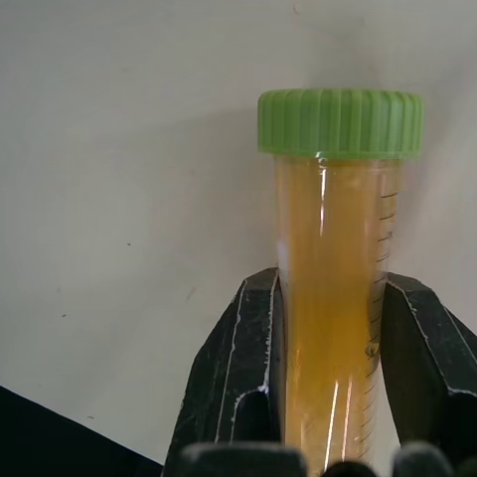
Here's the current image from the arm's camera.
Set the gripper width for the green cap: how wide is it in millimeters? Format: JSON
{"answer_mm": 12}
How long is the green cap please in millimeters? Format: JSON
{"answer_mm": 34}
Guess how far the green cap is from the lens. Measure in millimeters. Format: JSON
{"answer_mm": 73}
